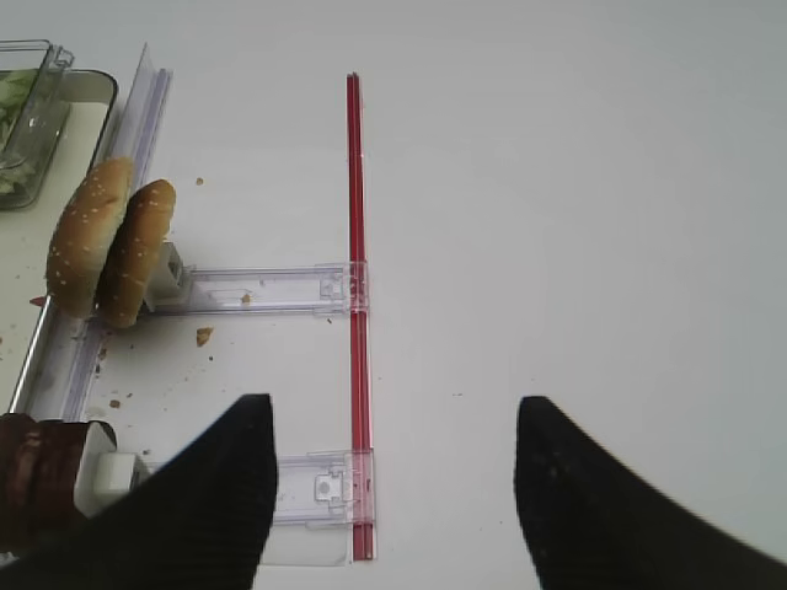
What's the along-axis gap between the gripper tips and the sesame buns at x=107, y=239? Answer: About 15.0 centimeters.
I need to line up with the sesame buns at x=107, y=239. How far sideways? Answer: Left 12.6 centimeters.
